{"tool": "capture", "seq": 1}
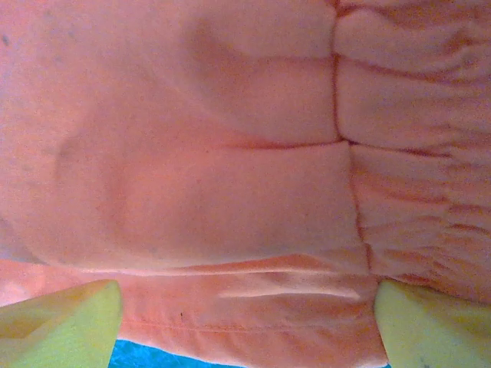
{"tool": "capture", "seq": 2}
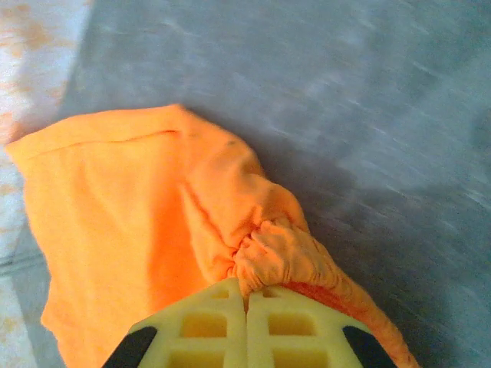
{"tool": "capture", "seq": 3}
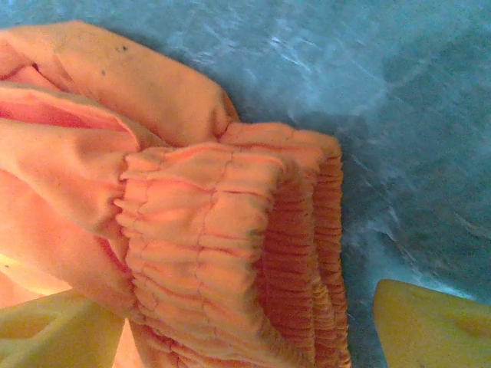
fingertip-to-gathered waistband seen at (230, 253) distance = 0.032 metres.
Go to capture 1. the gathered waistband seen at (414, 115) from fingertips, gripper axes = 0.039 metres right; 0.056 metres up; 0.002 metres forward.
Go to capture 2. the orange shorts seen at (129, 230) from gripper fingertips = 0.172 metres.
